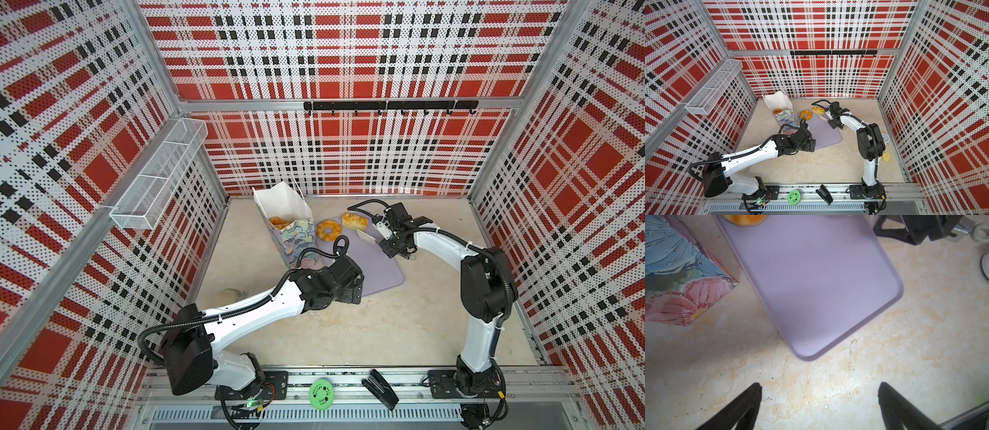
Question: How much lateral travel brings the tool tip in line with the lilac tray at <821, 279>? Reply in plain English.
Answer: For the lilac tray at <821, 279>: 0.3 inches to the right.

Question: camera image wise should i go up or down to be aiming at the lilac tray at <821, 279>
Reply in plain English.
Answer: Up, in its own frame.

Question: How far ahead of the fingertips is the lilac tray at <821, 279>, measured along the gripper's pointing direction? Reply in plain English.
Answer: About 7.6 inches along the axis.

